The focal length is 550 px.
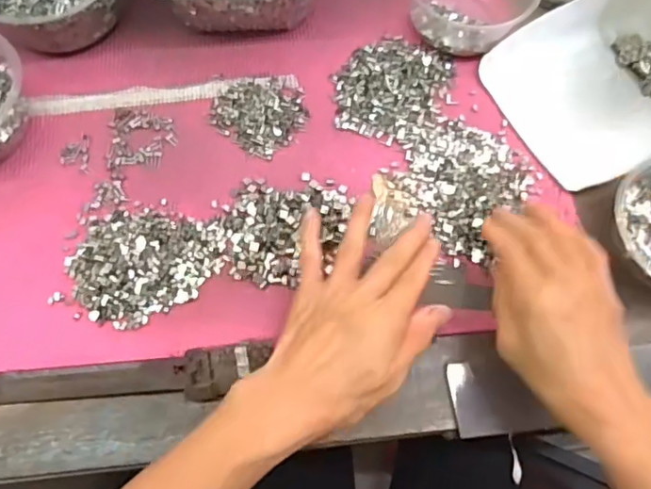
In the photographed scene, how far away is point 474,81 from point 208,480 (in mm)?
374

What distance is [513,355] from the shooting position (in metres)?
0.346

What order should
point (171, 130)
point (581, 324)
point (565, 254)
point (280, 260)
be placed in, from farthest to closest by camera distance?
point (171, 130)
point (280, 260)
point (565, 254)
point (581, 324)

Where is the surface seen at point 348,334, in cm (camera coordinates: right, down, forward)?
(1.4, 5.5, 34.2)

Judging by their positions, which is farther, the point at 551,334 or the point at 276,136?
the point at 276,136

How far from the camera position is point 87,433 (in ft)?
1.271

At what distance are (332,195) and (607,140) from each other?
0.238 meters

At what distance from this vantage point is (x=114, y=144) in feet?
1.470

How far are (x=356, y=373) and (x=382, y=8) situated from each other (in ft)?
1.127

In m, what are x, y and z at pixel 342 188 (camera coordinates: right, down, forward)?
(0.014, -0.045, 0.440)

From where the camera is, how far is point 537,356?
33.2 cm

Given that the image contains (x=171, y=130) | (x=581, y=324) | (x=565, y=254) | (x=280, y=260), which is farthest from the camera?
(x=171, y=130)

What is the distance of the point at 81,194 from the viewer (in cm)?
43.3

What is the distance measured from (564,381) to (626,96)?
0.955 ft

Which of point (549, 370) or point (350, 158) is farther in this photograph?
point (350, 158)

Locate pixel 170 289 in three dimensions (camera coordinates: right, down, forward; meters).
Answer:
(-0.113, 0.032, 0.406)

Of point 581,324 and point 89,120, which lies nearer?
point 581,324

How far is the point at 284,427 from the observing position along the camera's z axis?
0.324 meters

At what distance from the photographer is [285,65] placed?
0.485 m

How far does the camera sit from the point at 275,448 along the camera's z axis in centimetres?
32.1

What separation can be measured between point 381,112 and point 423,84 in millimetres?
48

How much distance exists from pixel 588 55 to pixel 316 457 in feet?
1.585

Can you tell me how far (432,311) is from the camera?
0.366 meters
